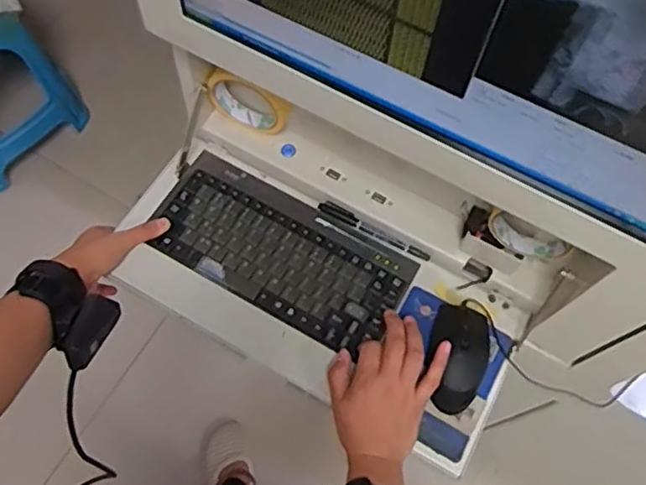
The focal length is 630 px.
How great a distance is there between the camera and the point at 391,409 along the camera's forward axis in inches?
23.90

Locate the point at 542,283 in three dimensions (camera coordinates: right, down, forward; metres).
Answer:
(0.246, 0.046, 0.702)

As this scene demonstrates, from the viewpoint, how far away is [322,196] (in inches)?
28.98

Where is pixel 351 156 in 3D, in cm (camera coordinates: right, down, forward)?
(3.4, -10.0, 72.7)

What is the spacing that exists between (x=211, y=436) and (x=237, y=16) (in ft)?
3.574

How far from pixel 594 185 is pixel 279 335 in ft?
1.176

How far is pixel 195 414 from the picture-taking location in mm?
1421

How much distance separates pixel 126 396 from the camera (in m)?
1.451

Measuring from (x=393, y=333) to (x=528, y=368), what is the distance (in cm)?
17.9

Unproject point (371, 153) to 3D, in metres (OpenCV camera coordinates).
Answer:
(0.056, -0.103, 0.724)

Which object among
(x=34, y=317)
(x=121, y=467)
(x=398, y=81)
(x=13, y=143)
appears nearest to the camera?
(x=398, y=81)

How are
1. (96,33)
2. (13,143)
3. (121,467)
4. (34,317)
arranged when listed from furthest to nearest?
(96,33) > (13,143) > (121,467) > (34,317)

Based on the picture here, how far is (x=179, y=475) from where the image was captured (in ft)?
4.455

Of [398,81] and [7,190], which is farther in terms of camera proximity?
[7,190]

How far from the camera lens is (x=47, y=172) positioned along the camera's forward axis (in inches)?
68.99

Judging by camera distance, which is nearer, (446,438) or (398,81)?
(398,81)

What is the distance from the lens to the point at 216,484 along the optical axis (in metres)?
1.318

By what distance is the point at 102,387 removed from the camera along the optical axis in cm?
144.5

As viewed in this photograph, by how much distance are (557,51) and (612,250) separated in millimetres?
195

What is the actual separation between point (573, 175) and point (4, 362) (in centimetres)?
45.5

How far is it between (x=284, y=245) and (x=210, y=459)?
818 millimetres

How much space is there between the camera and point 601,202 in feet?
1.525

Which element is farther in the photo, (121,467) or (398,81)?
(121,467)
